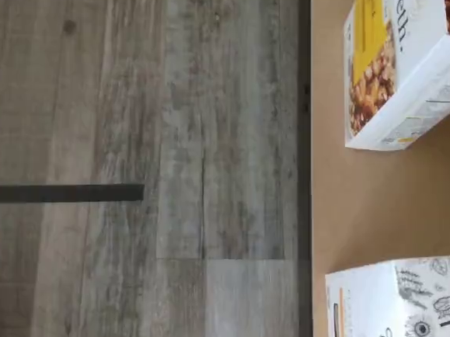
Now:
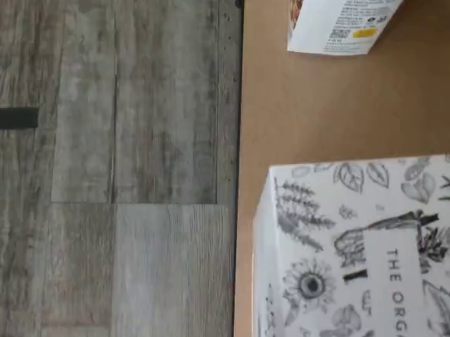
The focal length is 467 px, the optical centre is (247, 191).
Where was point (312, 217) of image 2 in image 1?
[419, 290]
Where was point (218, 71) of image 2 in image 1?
[281, 153]
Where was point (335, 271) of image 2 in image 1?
[435, 321]
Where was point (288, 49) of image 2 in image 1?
[346, 146]
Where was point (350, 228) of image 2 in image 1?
[441, 296]
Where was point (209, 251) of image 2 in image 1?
[279, 297]
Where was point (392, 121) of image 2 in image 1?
[425, 199]
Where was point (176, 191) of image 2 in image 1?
[251, 249]
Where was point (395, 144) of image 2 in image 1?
[428, 217]
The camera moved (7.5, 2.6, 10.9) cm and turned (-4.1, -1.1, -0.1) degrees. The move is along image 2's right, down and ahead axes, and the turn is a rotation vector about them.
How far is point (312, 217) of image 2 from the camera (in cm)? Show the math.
In image 1: (419, 290)
Lens distortion: small
Without the rotation = (419, 290) rotated by (4.1, 1.1, 0.1) degrees = (427, 256)
Shift in x = 427 - 312 = 115 px
Pixels from centre = 427 - 247 = 180 px
Depth = (focal length * move right - pixels from centre * move ahead) / shift = (467 * 7.5 - 180 * 10.9) / 115 = (3502.5 - 1962) / 115 = 1540.5 / 115 = 13.4 cm
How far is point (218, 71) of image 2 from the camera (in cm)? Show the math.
In image 1: (281, 153)
Lens distortion: small
Without the rotation = (281, 153) rotated by (4.1, 1.1, 0.1) degrees = (290, 119)
Shift in x = 290 - 218 = 72 px
Pixels from centre = 290 - 247 = 43 px
Depth = (focal length * move right - pixels from centre * move ahead) / shift = (467 * 7.5 - 43 * 10.9) / 72 = (3502.5 - 468.7) / 72 = 3033.8 / 72 = 42.1 cm
